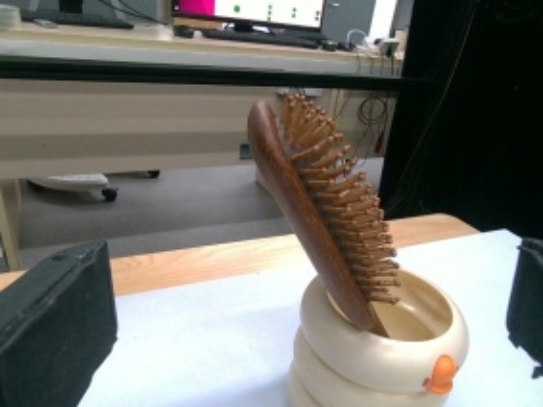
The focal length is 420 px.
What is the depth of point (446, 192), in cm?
152.5
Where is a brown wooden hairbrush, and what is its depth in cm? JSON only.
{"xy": [327, 200], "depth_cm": 18.5}
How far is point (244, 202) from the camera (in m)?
2.005
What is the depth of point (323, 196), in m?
0.184
